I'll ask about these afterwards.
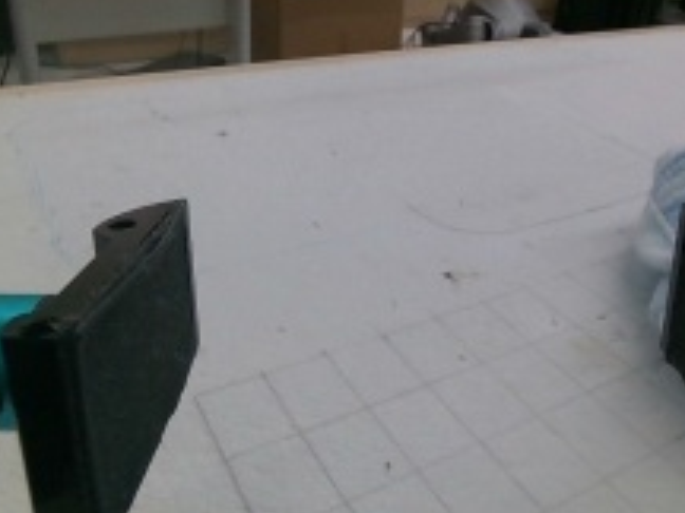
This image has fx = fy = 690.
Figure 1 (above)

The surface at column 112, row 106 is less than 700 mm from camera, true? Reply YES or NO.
YES

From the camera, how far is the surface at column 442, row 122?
375 mm

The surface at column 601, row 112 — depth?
403 mm

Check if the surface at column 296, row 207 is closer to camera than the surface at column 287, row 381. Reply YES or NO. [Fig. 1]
NO

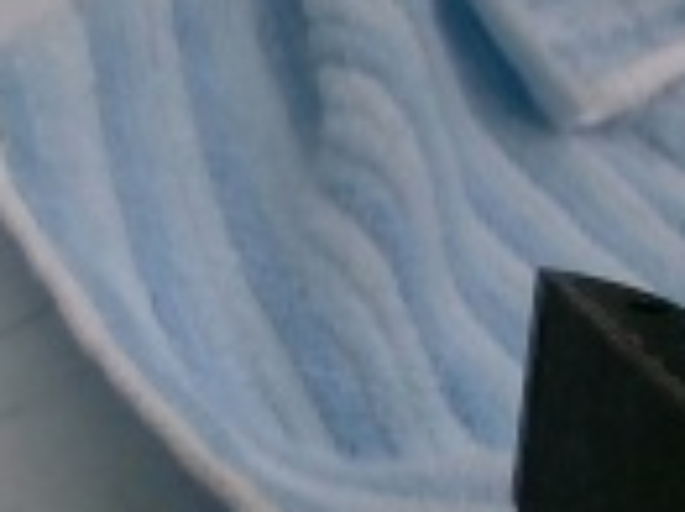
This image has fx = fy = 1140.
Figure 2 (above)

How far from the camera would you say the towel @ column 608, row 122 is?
226 mm

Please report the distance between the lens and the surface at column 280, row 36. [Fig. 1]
2282 mm

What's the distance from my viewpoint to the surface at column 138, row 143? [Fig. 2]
179 mm

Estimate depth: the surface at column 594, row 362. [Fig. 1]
207 mm

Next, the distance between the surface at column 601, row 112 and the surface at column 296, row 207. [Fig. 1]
221 mm

